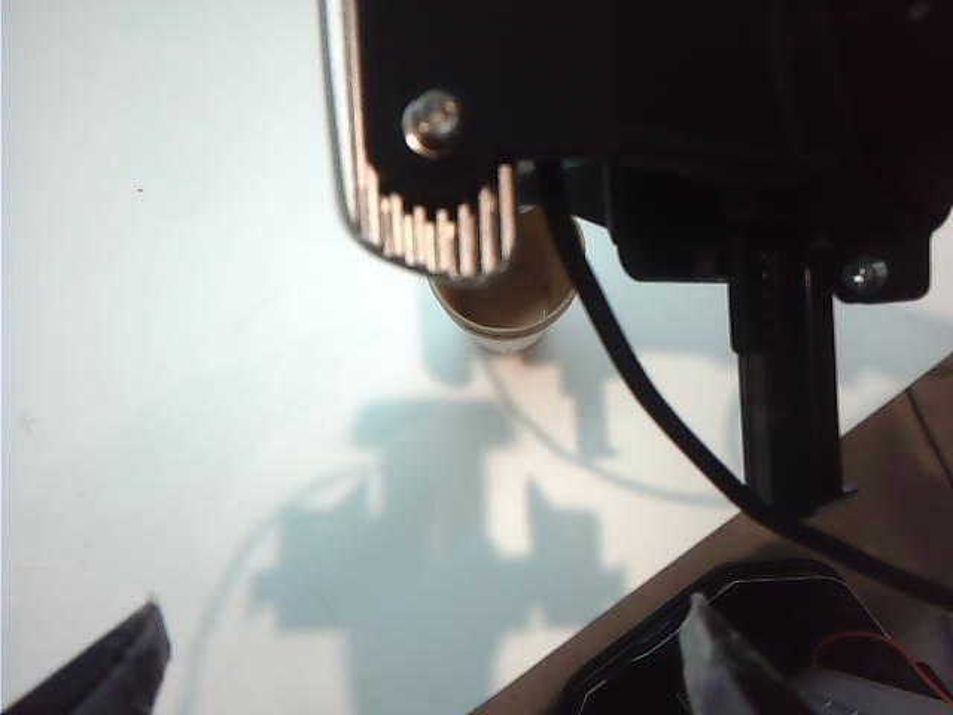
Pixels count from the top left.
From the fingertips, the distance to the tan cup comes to 32 cm.
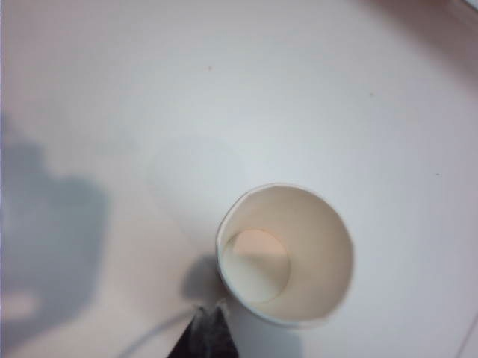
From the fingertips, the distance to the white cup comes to 18 cm.
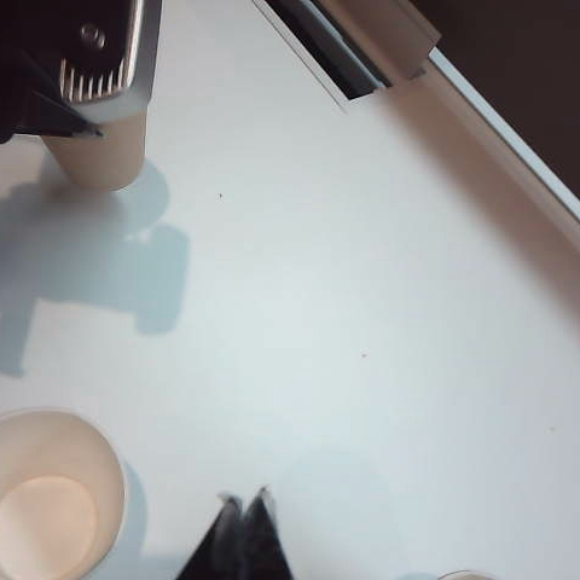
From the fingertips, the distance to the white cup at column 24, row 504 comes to 23 cm.
